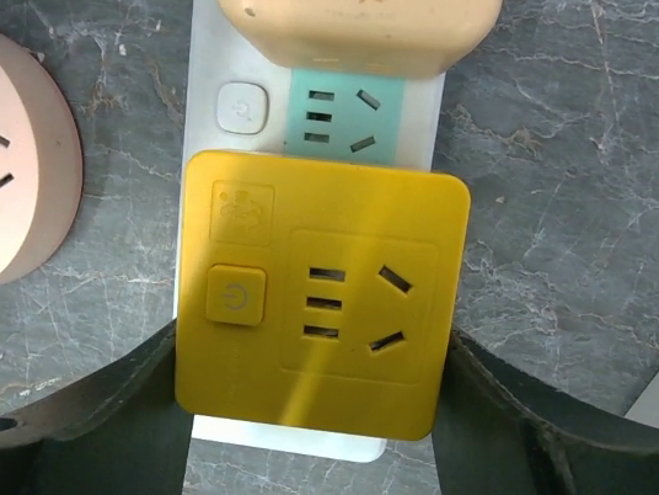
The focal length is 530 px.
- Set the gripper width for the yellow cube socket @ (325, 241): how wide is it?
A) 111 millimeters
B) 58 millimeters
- B) 58 millimeters
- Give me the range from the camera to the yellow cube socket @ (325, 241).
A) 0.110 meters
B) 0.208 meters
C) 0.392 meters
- A) 0.110 meters
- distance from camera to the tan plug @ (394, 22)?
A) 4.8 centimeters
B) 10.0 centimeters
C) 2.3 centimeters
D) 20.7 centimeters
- B) 10.0 centimeters
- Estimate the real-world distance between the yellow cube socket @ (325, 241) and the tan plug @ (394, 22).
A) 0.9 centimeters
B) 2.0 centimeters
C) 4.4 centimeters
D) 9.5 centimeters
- C) 4.4 centimeters
